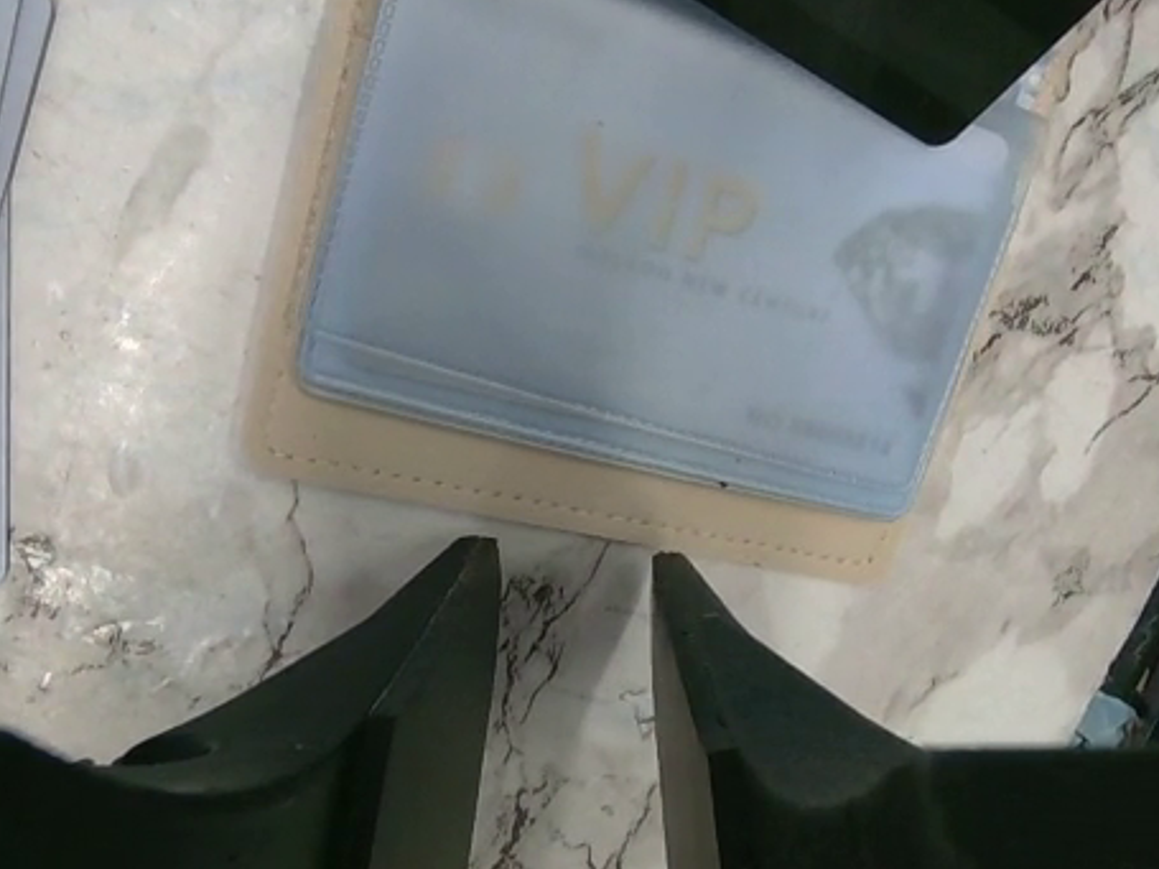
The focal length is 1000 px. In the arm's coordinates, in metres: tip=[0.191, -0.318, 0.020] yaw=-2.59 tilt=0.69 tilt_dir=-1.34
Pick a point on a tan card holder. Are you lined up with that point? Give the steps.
Tan card holder: pixel (551, 498)
Going straight down, the gripper lands at: (556, 564)
Offset right in the picture ≈ -0.001 m
Offset up in the picture ≈ 0.011 m
Picture right, in the arm's axes = (cos(yaw), sin(yaw)) = (cos(-2.59), sin(-2.59)) = (-0.852, -0.524)
Picture up, in the arm's axes = (-sin(yaw), cos(yaw)) = (0.524, -0.852)
Move = offset right · picture right + offset up · picture up = -0.001 · (-0.852, -0.524) + 0.011 · (0.524, -0.852) = (0.007, -0.009) m
New position = tip + move = (0.191, -0.318) + (0.007, -0.009) = (0.198, -0.327) m
Length of the move = √(0.007² + (-0.009)²) = 0.011 m
Lined up (within 0.02 m)? 0.011 < 0.02, so yes
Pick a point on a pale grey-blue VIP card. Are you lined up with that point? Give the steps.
Pale grey-blue VIP card: pixel (653, 263)
Going straight down, the gripper lands at: (556, 564)
Offset right in the picture ≈ 0.013 m
Offset up in the picture ≈ 0.046 m
Picture right, in the arm's axes = (cos(yaw), sin(yaw)) = (cos(-2.59), sin(-2.59)) = (-0.852, -0.524)
Picture up, in the arm's axes = (-sin(yaw), cos(yaw)) = (0.524, -0.852)
Move = offset right · picture right + offset up · picture up = 0.013 · (-0.852, -0.524) + 0.046 · (0.524, -0.852) = (0.013, -0.046) m
New position = tip + move = (0.191, -0.318) + (0.013, -0.046) = (0.204, -0.364) m
Length of the move = √(0.013² + (-0.046)²) = 0.048 m
Lined up (within 0.02 m)? 0.048 ≥ 0.02, so no
